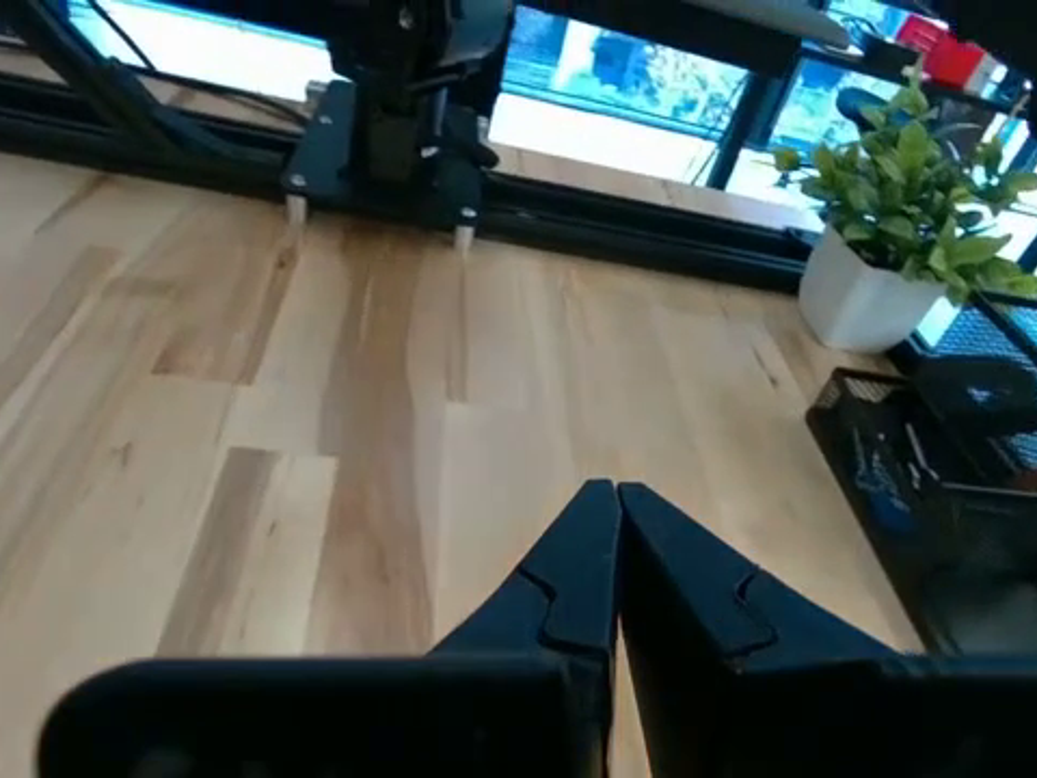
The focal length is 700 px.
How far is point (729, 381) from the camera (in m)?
0.43
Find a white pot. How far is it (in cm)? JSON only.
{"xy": [867, 305], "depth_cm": 45.8}
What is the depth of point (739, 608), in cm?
6.6
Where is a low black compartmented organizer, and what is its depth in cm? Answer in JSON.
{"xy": [1029, 571], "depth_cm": 35.0}
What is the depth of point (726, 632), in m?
0.06
